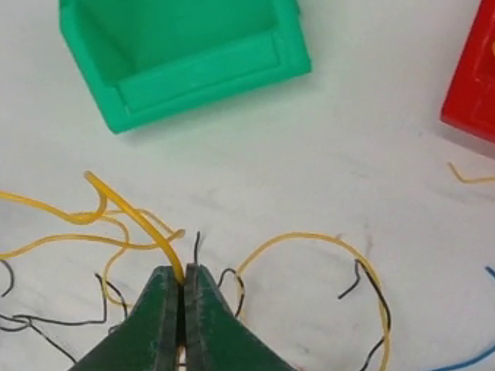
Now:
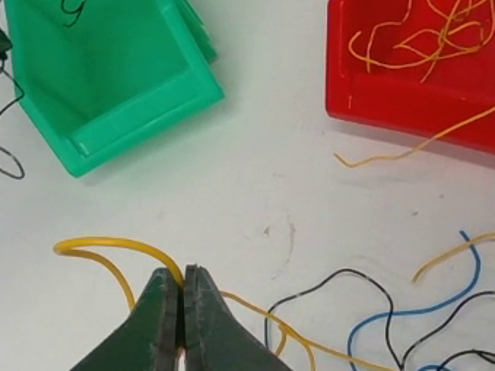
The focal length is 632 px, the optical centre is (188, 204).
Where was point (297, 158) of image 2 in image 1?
[385, 158]
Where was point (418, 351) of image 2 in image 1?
out of view
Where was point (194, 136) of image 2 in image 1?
[261, 107]
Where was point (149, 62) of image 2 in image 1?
[215, 6]
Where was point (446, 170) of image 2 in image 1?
out of view
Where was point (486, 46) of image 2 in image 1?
out of view
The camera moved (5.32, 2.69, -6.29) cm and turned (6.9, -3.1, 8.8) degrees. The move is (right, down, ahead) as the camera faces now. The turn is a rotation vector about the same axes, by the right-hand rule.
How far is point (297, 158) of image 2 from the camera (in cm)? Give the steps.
Match in image 1: (385, 158)
Lens distortion: small
With the camera's turn undone = (385, 158) rotated by (-6.9, 3.1, -8.8) degrees = (418, 201)
Shift in x = 418 - 297 = 121 px
Pixels from centre = 418 - 188 = 230 px
Depth = (focal length × move right - pixels from centre × move ahead) / shift = (632 × 5.32 - 230 × (-6.29)) / 121 = (3362.24 - (-1446.7)) / 121 = 4808.94 / 121 = 39.7 cm
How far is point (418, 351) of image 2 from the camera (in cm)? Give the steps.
Match in image 1: out of view, so can't triangulate
Depth by eye ≈ 32.1 cm
